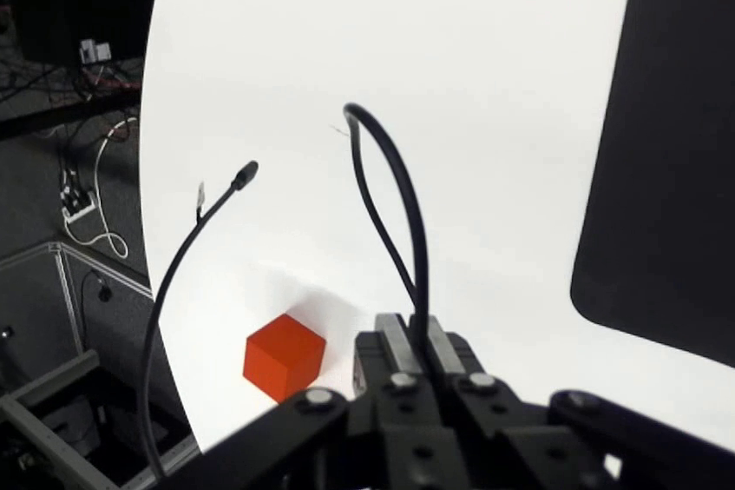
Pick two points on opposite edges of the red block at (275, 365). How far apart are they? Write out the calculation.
Physical span ≈ 7.1 cm
Edge pixels: (258, 388), (306, 326)
Apparent span = sqrt((306 - 258)^2 + (388 - 326)^2) = 78 px
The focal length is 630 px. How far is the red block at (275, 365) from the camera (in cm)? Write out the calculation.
Distance from the camera = focal length * physical span / apparent span = 630 * 7.1 / 78 = 57.3 cm
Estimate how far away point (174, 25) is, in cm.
51.5
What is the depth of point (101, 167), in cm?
241.5
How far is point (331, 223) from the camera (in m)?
0.490
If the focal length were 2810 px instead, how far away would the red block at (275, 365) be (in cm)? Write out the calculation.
Distance from the camera = focal length * physical span / apparent span = 2810 * 7.1 / 78 = 255.8 cm
